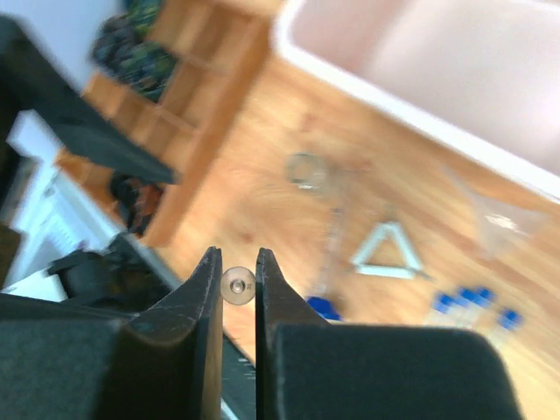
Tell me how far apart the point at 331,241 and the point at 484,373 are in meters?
0.42

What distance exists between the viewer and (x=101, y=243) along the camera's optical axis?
24.03 inches

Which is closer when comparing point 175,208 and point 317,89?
point 317,89

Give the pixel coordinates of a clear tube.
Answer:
(239, 285)

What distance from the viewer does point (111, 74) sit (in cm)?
55.7

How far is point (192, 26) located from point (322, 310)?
463 mm

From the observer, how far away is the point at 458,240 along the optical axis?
393 mm

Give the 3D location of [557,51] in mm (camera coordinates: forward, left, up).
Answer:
(374, -267, 153)

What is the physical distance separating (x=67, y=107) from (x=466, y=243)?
37.1 centimetres

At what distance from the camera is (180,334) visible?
0.213 feet

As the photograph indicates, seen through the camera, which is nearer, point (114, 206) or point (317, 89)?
point (317, 89)

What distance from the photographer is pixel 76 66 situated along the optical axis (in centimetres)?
58.3

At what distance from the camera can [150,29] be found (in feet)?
1.80

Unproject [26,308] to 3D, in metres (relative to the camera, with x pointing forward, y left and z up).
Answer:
(0.167, 0.118, -0.046)

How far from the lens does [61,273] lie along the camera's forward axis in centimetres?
42.3

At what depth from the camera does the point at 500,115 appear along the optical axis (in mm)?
388

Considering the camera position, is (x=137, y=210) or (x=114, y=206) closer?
(x=137, y=210)

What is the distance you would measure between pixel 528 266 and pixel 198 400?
38.5 cm
